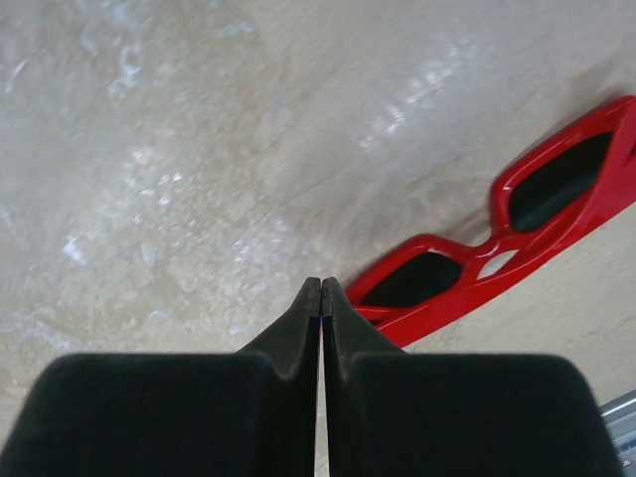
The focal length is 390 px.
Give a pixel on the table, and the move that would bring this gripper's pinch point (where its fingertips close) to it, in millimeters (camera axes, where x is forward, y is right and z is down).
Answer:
[149, 149], offset (-18, -58, -48)

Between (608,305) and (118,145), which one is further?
(608,305)

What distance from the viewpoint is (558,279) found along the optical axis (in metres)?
0.191

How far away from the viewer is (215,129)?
0.427ft

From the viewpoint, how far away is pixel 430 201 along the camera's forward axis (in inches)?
6.15

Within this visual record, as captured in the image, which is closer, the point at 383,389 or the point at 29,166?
the point at 383,389

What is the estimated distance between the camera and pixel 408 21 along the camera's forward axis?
0.118 metres

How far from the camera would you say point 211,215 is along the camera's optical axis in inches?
5.86

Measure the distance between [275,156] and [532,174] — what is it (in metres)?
0.097

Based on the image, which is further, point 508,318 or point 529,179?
point 508,318

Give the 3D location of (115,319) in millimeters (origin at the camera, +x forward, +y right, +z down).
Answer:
(174, -94, 34)

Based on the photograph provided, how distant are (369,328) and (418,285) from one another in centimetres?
8.4

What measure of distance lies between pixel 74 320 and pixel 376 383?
7.18 inches

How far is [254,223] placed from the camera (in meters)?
0.153

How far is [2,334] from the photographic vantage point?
172 mm

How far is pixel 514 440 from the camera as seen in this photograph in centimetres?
3.0

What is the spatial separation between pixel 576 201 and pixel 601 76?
0.044 m

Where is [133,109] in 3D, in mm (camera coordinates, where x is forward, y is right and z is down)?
(123, -61, -43)
